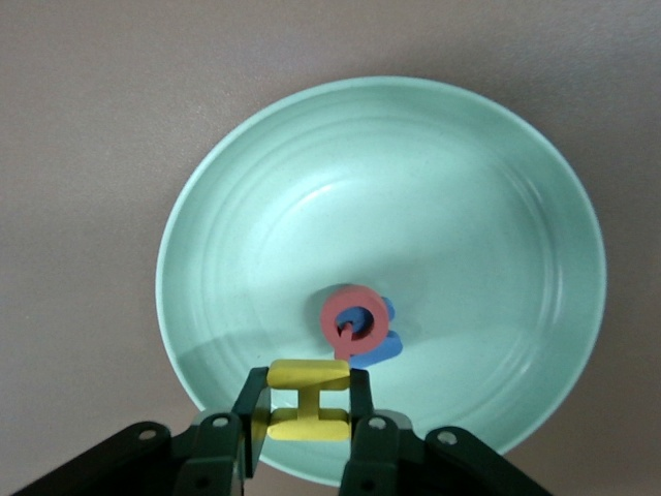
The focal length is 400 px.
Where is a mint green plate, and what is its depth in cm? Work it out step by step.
Pixel: (407, 188)
Endpoints: (167, 223), (604, 286)
Size in the image = sqrt((604 - 167)**2 + (286 - 223)**2) = 442 px
Actual size ~ 18.9 cm
Depth = focal length * actual size / size in the image = 400 * 18.9 / 442 = 17.1 cm
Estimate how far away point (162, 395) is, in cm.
22.7
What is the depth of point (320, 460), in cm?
21.4
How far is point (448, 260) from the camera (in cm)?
19.6
